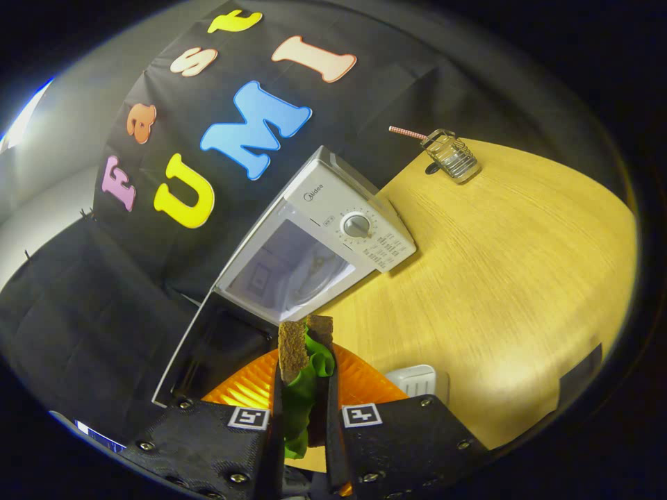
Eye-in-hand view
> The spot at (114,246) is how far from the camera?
0.850 meters
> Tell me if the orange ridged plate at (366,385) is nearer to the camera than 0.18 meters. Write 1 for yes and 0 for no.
1
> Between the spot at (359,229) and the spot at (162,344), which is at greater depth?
The spot at (162,344)
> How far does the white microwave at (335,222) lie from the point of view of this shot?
0.337 meters
